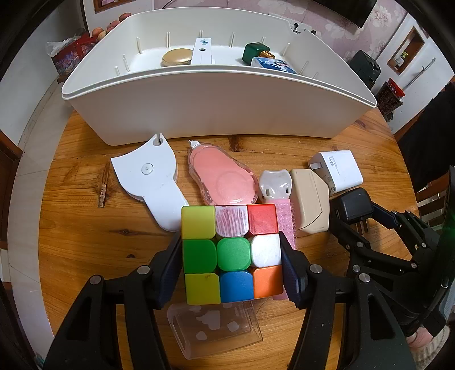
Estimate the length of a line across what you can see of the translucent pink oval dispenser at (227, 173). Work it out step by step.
True size ~ 5.4 cm
Edge pixels: (189, 173), (253, 173)
Size in the image = 253 - 189 = 64 px
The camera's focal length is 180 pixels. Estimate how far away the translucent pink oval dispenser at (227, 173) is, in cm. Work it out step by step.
Depth = focal length * true size / size in the image = 180 * 5.4 / 64 = 15.2 cm
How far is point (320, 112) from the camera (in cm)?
14.3
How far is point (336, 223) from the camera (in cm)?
14.7
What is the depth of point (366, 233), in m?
0.17
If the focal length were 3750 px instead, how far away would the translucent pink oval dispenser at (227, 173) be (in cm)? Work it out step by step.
Depth = focal length * true size / size in the image = 3750 * 5.4 / 64 = 316.4 cm
